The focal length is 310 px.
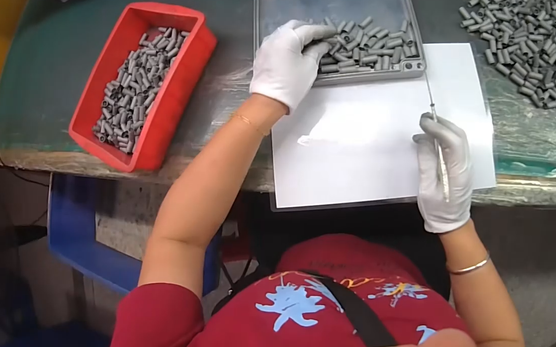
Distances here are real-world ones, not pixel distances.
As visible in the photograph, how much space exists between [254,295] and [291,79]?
0.732ft

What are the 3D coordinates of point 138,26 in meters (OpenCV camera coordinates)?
(-0.258, -0.260, 0.474)

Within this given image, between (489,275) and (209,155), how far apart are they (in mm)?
357

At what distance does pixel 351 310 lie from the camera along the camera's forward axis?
0.792ft

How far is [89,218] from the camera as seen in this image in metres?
0.92

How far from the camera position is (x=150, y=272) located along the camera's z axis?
307 millimetres

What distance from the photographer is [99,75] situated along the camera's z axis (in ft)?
1.46

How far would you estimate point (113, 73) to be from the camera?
0.47m

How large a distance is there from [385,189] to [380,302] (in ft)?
0.53

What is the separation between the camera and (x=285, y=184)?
1.332 feet

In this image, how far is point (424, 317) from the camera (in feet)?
0.71

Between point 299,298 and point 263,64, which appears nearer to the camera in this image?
point 299,298

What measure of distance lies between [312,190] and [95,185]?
841mm

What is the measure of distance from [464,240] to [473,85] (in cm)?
21.4

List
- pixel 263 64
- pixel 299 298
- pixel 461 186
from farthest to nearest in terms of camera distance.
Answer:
pixel 263 64 > pixel 461 186 > pixel 299 298

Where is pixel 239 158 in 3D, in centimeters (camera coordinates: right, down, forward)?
(-4.3, -1.7, 35.1)

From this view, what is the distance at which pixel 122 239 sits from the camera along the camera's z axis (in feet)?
3.01

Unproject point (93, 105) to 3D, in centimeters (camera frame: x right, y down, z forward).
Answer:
(-32.1, -11.4, 45.8)

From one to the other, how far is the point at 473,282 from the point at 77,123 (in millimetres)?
630

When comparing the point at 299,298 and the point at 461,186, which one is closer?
the point at 299,298

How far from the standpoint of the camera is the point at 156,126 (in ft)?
1.31

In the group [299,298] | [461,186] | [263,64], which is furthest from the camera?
[263,64]
